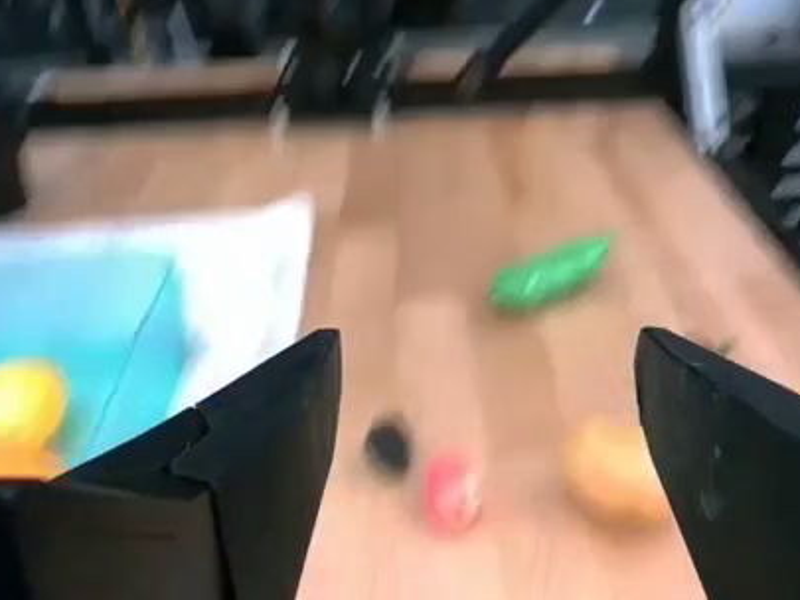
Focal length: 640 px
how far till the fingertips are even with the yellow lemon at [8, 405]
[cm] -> 18 centimetres.
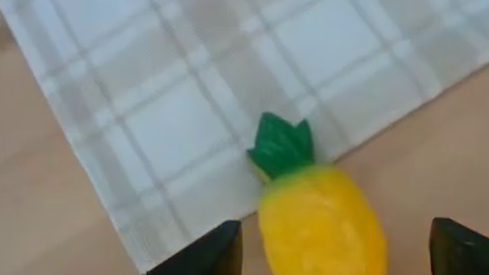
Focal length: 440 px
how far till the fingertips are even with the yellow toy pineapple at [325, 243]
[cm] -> 4 centimetres.
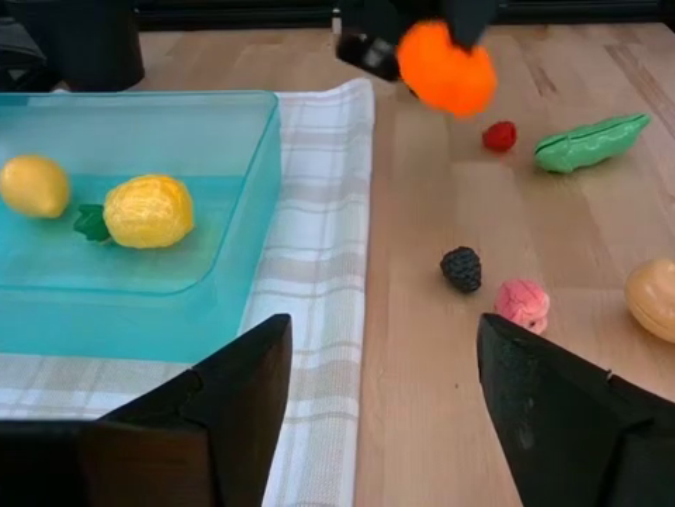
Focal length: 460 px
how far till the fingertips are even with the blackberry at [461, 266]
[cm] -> 15 centimetres.
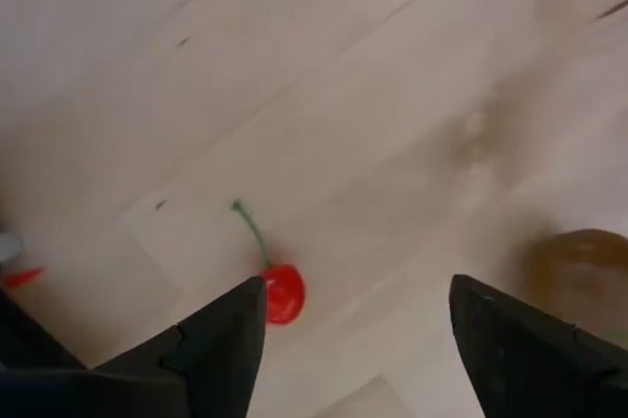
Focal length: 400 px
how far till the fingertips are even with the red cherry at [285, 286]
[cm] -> 5 centimetres.
